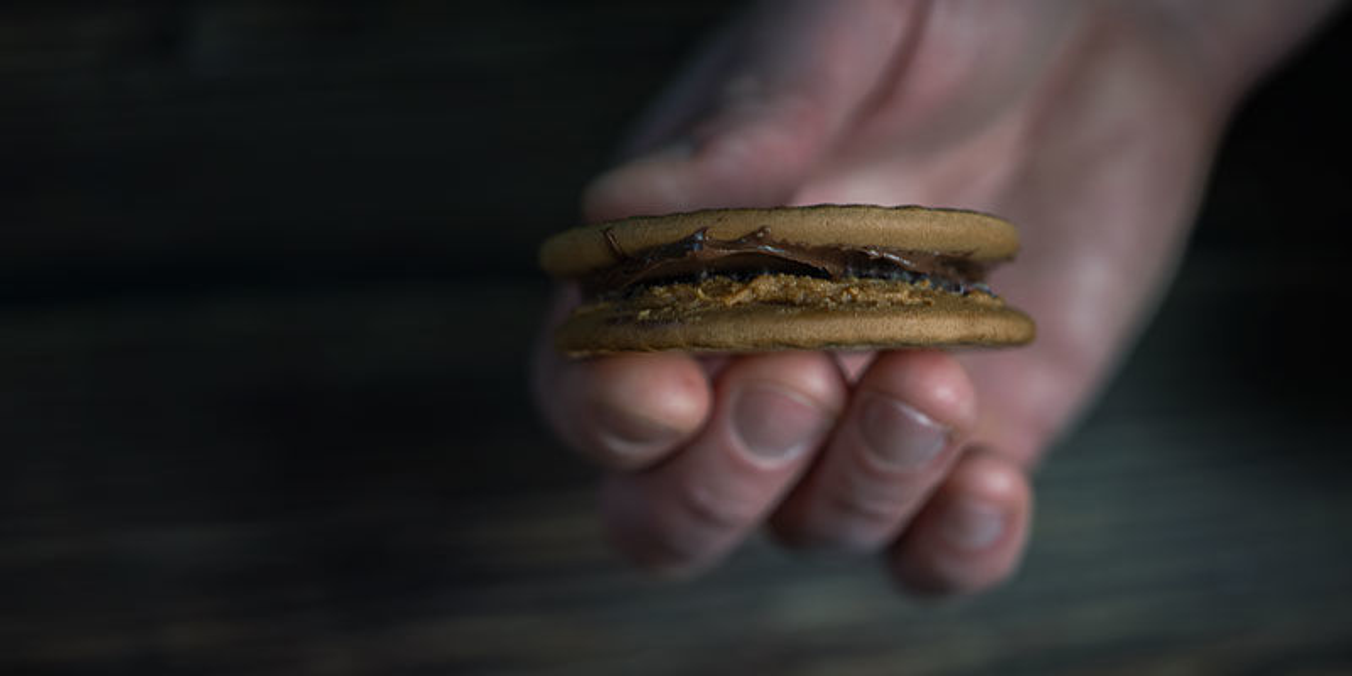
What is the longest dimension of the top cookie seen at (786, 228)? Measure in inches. 2.6
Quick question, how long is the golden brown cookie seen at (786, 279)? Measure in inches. 2.6
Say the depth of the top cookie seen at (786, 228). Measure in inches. 6.8
